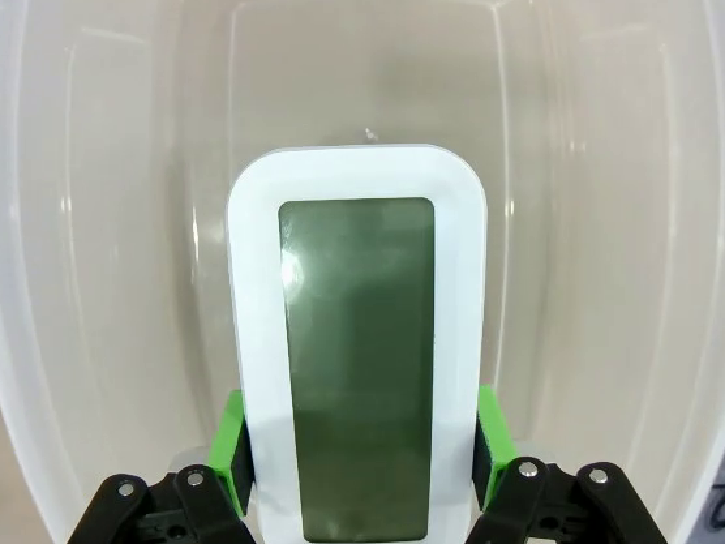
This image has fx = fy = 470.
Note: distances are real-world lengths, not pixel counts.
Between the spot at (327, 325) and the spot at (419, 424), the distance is 36 millimeters.
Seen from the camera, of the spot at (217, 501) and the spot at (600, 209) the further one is the spot at (600, 209).
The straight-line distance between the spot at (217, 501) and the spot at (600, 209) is 175 millimeters.
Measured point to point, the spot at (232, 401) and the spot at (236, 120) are 120 millimeters apart.
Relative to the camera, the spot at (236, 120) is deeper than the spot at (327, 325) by 78 millimeters.
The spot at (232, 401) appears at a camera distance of 130 millimeters.
